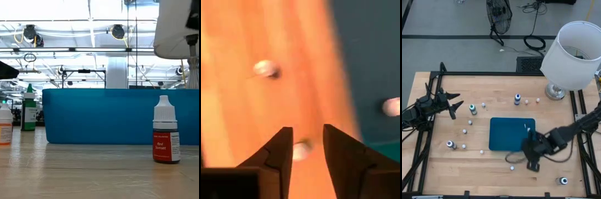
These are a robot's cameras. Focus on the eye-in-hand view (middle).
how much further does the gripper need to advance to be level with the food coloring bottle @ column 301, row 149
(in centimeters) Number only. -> 8.9
